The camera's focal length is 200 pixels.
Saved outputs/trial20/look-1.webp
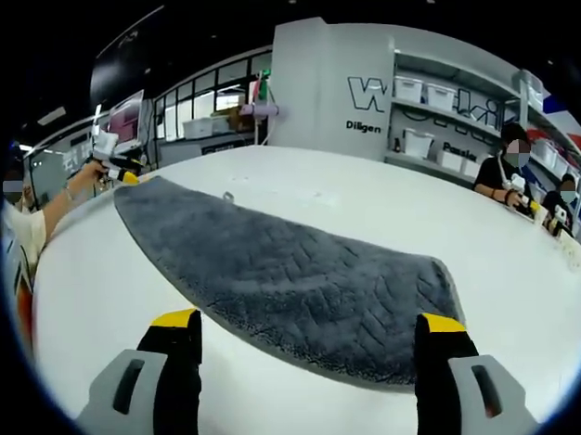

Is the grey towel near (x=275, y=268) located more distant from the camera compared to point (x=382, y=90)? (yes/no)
No.
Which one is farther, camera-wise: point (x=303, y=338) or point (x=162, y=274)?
Point (x=162, y=274).
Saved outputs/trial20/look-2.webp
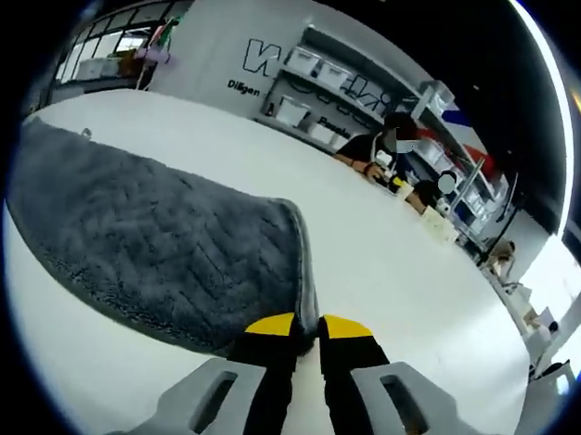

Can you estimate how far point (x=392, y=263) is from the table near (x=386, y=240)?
About 0.071m.
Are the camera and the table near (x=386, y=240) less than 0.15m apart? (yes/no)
No.
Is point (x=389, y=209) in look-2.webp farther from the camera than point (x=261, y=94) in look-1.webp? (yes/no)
No.
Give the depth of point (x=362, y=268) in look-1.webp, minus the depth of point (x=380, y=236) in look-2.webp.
-0.141m.
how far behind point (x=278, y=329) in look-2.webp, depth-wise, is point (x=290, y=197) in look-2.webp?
About 0.200m.
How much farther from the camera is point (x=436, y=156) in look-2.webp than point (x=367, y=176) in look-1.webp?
1.421m.
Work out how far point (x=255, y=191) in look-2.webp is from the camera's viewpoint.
About 0.251m.
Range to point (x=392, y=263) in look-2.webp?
About 0.259m.
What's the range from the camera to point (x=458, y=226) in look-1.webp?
About 0.290m.
